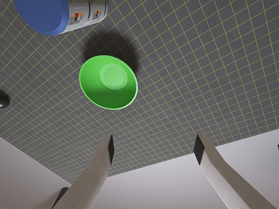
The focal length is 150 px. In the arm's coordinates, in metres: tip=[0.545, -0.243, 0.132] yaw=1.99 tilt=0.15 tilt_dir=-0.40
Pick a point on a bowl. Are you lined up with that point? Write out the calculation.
Bowl: at (108, 82)
Spot straight below the gripper: (157, 60)
Error right in the image ≈ -0.103 m
Error up in the image ≈ -0.048 m
Image right, in the arm's axes = (cos(yaw), sin(yaw)) = (cos(1.99), sin(1.99)) = (-0.407, 0.913)
Image up, in the arm's axes = (-sin(yaw), cos(yaw)) = (-0.913, -0.407)
Move = error right × image right + error up × image up = -0.103 × (-0.407, 0.913) + (-0.048) × (-0.913, -0.407) = (0.086, -0.075) m
Goal = tip + move = (0.545, -0.243) + (0.086, -0.075) = (0.631, -0.318) m
Length of the move = √(0.086² + (-0.075)²) = 0.114 m
Lined up (within 0.02 m)? 0.114 ≥ 0.02, so no
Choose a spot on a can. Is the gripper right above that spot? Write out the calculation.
Can: at (60, 14)
Spot straight below the gripper: (157, 60)
Error right in the image ≈ -0.092 m
Error up in the image ≈ 0.083 m
Image right, in the arm's axes = (cos(yaw), sin(yaw)) = (cos(1.99), sin(1.99)) = (-0.407, 0.913)
Image up, in the arm's axes = (-sin(yaw), cos(yaw)) = (-0.913, -0.407)
Move = error right × image right + error up × image up = -0.092 × (-0.407, 0.913) + 0.083 × (-0.913, -0.407) = (-0.038, -0.118) m
Goal = tip + move = (0.545, -0.243) + (-0.038, -0.118) = (0.507, -0.361) m
Length of the move = √((-0.038)² + (-0.118)²) = 0.124 m
Lined up (within 0.02 m)? 0.124 ≥ 0.02, so no
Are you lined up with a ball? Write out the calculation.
Ball: at (4, 101)
Spot straight below the gripper: (157, 60)
Error right in the image ≈ -0.369 m
Error up in the image ≈ -0.107 m
Image right, in the arm's axes = (cos(yaw), sin(yaw)) = (cos(1.99), sin(1.99)) = (-0.407, 0.913)
Image up, in the arm's axes = (-sin(yaw), cos(yaw)) = (-0.913, -0.407)
Move = error right × image right + error up × image up = -0.369 × (-0.407, 0.913) + (-0.107) × (-0.913, -0.407) = (0.248, -0.293) m
Goal = tip + move = (0.545, -0.243) + (0.248, -0.293) = (0.793, -0.536) m
Length of the move = √(0.248² + (-0.293)²) = 0.384 m
Lined up (within 0.02 m)? 0.384 ≥ 0.02, so no
